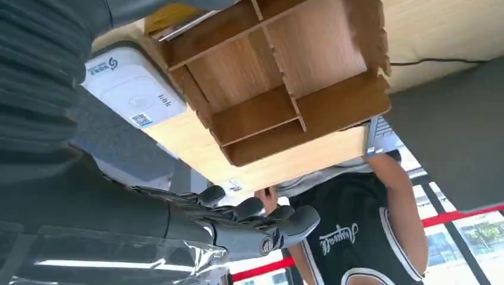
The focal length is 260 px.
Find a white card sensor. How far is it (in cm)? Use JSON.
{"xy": [134, 89], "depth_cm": 31.1}
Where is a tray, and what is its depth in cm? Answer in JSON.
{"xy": [356, 107], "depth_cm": 27.8}
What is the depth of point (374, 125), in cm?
52.5
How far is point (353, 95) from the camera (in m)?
0.286
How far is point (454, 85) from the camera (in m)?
0.423
